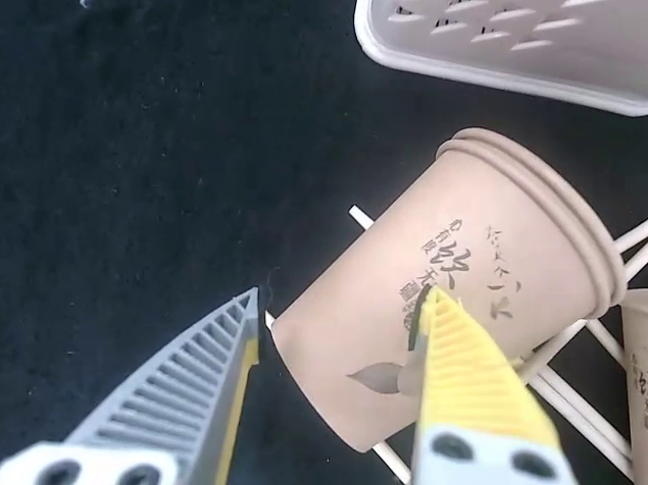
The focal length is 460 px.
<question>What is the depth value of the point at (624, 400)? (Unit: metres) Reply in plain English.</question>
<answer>The camera is 0.199 m from the point at (624, 400).</answer>
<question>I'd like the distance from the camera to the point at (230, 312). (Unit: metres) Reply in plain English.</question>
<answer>Roughly 0.120 m from the viewpoint.</answer>
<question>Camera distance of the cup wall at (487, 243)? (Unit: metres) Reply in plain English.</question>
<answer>I'd estimate 0.133 m.</answer>
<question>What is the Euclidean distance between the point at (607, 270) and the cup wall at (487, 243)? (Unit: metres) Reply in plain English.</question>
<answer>They're about 0.032 m apart.</answer>
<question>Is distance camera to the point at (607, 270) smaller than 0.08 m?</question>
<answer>no</answer>
